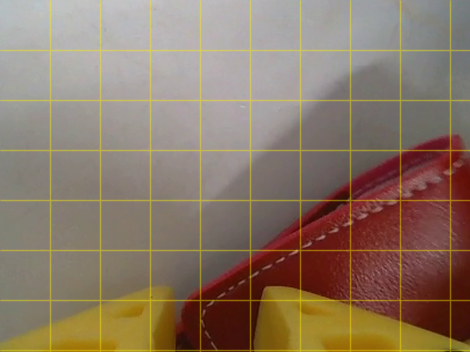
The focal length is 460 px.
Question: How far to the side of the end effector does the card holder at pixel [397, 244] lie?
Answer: right: 1.3 in

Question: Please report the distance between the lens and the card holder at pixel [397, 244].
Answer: 3.3 in

